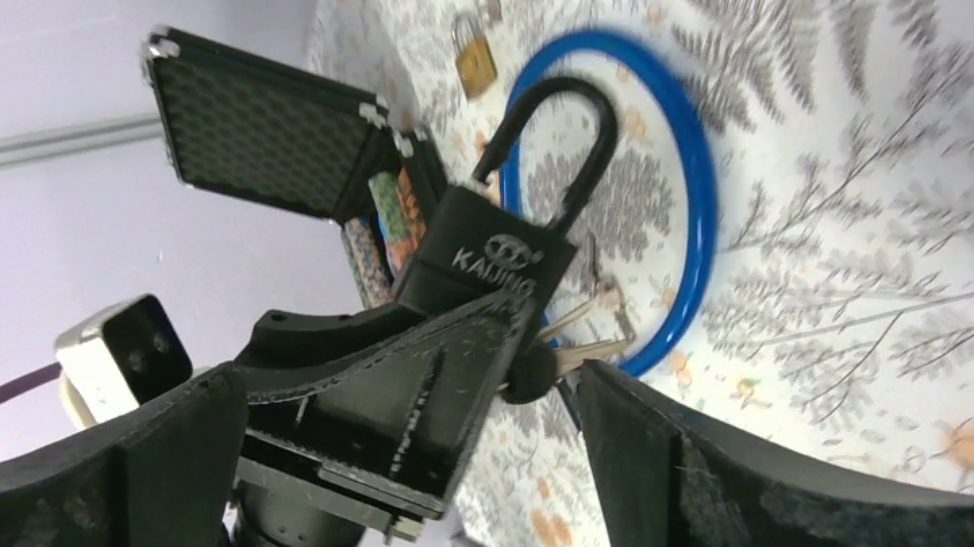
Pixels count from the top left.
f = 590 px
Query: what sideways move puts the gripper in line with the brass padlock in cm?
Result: Right 4.0cm
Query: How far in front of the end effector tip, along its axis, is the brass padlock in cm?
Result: ~32.0cm
